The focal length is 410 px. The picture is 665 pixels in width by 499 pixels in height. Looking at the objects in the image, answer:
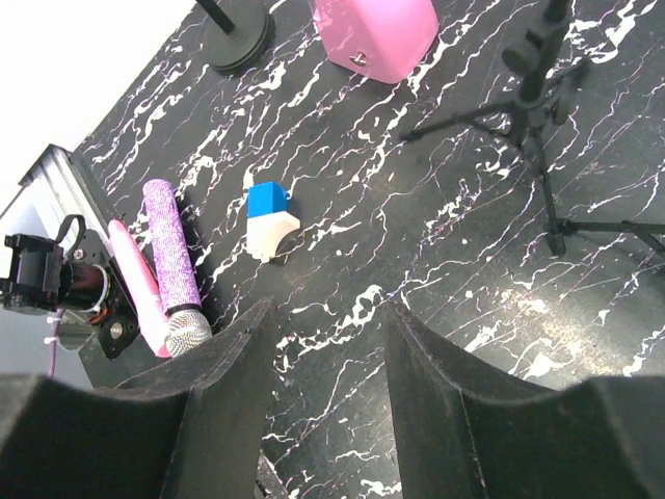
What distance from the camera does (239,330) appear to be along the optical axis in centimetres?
10.9

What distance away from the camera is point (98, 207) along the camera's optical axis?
0.610m

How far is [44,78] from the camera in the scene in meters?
0.613

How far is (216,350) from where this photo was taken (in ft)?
0.309

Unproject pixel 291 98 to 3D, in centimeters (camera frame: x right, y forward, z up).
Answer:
(-5.1, 50.2, 19.2)

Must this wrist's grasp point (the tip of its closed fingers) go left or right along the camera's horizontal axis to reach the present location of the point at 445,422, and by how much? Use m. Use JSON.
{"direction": "right", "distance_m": 0.020}

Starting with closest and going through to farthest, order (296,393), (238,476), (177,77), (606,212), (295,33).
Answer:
1. (238,476)
2. (606,212)
3. (296,393)
4. (295,33)
5. (177,77)

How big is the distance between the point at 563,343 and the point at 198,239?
409 mm

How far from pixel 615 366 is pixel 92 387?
580 millimetres

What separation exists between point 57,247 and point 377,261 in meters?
0.378

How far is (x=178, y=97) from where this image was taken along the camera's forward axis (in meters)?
0.591

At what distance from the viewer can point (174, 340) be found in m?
0.428

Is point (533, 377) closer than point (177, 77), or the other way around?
point (533, 377)

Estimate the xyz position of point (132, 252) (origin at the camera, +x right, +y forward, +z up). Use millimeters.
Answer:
(-267, 539, 2)

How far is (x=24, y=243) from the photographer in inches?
17.27

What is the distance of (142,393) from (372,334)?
340mm

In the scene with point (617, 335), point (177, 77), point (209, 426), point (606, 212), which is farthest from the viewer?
point (177, 77)

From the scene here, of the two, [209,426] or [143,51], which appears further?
[143,51]

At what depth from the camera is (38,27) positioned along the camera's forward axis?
569 mm

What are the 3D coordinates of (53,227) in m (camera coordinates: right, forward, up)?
(-0.447, 0.645, 0.042)

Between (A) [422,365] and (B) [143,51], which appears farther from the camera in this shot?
(B) [143,51]

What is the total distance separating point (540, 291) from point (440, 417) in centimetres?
31.3

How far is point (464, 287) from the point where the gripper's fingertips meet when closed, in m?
0.249

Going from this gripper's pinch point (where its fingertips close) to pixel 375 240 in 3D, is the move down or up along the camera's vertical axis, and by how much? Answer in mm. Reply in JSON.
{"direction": "up", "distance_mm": 33}

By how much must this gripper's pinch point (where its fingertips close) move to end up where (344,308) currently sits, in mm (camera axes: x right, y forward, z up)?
(13, 260, -35)

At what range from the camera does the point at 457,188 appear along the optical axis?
1.282 ft

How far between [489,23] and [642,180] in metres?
0.218
